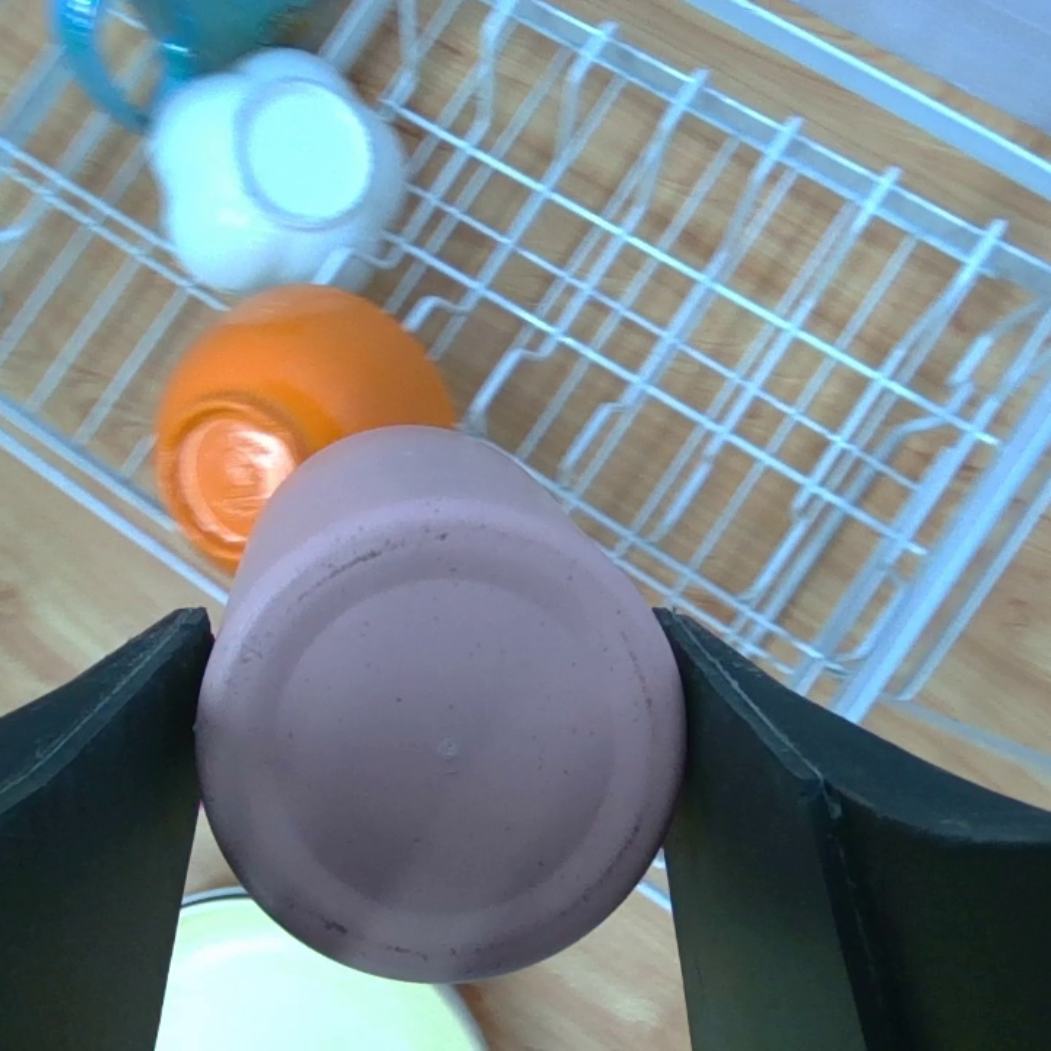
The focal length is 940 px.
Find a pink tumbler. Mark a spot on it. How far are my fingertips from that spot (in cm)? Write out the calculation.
Where the fingertips would meet: at (422, 630), depth ≈ 14.9 cm
Pink tumbler: at (441, 702), depth ≈ 11.3 cm
Forward = object depth - fingertip depth = 11.3 - 14.9 = -3.6 cm
Right of the fingertips ≈ 0.2 cm
Down from the fingertips ≈ 0.5 cm
Distance = √(forward² + right² + down²) = √((-3.6)² + 0.2² + 0.5²) = 3.6 cm
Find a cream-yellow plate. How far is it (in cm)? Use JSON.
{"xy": [259, 994], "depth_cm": 39.6}
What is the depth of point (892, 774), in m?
0.081
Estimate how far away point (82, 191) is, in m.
0.450
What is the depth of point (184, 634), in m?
0.130
